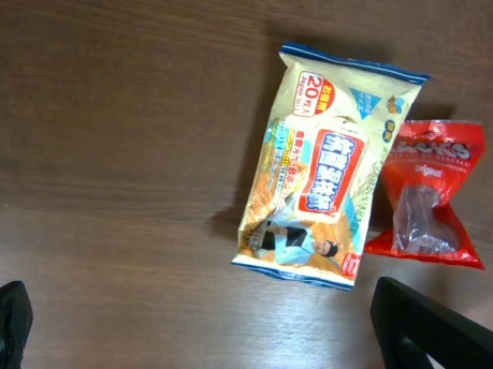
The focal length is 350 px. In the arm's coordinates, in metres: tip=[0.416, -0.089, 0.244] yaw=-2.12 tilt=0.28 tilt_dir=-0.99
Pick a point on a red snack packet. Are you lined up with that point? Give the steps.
Red snack packet: pixel (437, 149)
Spot straight below the gripper: (171, 159)
Offset right in the picture ~ 0.263 m
Offset up in the picture ~ 0.012 m
Picture right, in the arm's axes = (cos(yaw), sin(yaw)) = (cos(-2.12), sin(-2.12)) = (-0.522, -0.853)
Picture up, in the arm's axes = (-sin(yaw), cos(yaw)) = (0.853, -0.522)
Move = offset right * picture right + offset up * picture up = 0.263 * (-0.522, -0.853) + 0.012 * (0.853, -0.522) = (-0.127, -0.231) m
Target = tip + move = (0.416, -0.089) + (-0.127, -0.231) = (0.289, -0.320) m
Distance to move = sqrt((-0.127)**2 + (-0.231)**2) = 0.264 m
Lined up (within 0.02 m)? 0.264 >= 0.02, so no
